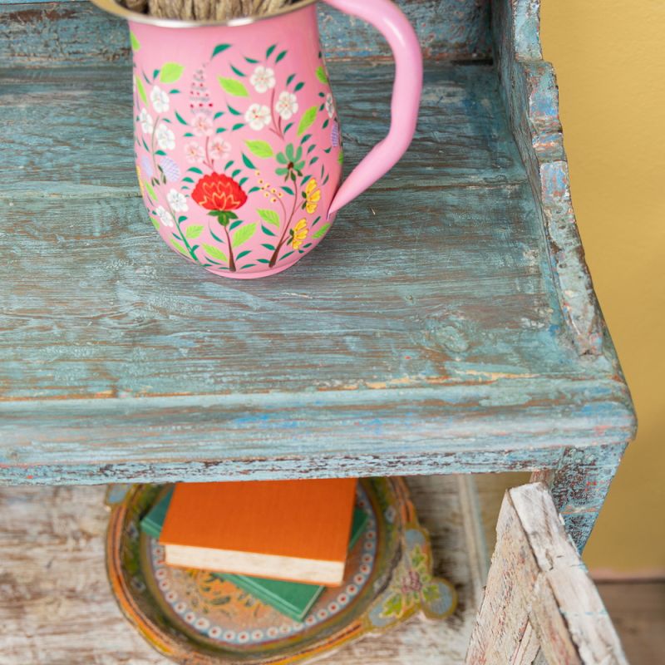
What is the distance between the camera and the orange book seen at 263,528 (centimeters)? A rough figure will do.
~106 cm.
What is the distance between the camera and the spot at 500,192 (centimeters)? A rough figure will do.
~84 cm.
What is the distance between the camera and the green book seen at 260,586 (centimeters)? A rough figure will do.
~107 cm.
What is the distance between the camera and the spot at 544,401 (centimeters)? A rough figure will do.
~73 cm.
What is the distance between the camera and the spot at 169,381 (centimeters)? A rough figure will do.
~75 cm.
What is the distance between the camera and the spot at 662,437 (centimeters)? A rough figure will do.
~119 cm.
